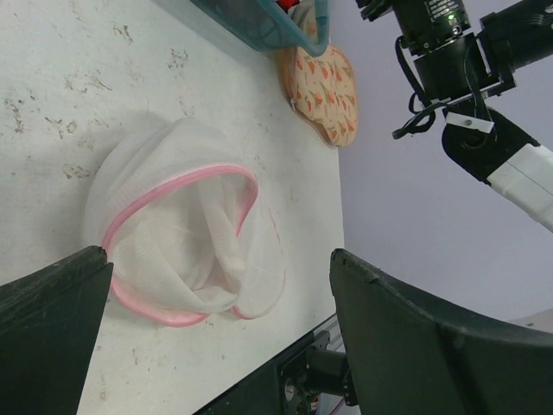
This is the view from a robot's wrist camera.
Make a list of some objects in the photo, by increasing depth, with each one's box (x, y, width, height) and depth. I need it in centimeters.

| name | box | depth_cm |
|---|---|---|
| white mesh bag | [83, 118, 201, 209] | 36.4 |
| orange patterned oven mitt | [276, 45, 82, 101] | 65.5 |

